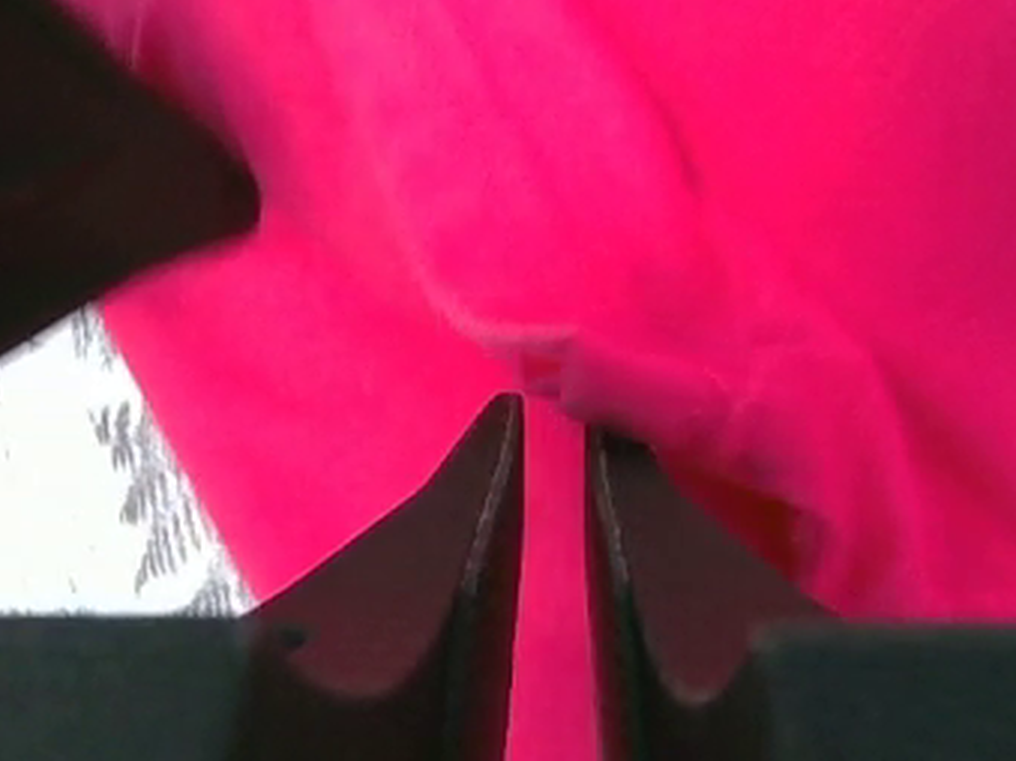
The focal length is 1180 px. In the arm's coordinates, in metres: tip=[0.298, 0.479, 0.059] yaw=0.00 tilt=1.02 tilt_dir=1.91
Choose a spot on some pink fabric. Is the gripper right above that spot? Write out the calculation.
Pink fabric: pixel (729, 46)
Going straight down, the gripper lands at: (630, 412)
Offset right in the image ≈ 0.017 m
Offset up in the image ≈ 0.051 m
Image right, in the arm's axes = (cos(yaw), sin(yaw)) = (cos(0.00), sin(0.00)) = (1.000, 0.000)
Image up, in the arm's axes = (-sin(yaw), cos(yaw)) = (0.000, 1.000)
Move = offset right × image right + offset up × image up = 0.017 × (1.000, 0.000) + 0.051 × (0.000, 1.000) = (0.017, 0.051) m
Goal = tip + move = (0.298, 0.479) + (0.017, 0.051) = (0.315, 0.530) m
Distance to move = √(0.017² + 0.051²) = 0.054 m
Lined up (within 0.02 m)? 0.054 ≥ 0.02, so no
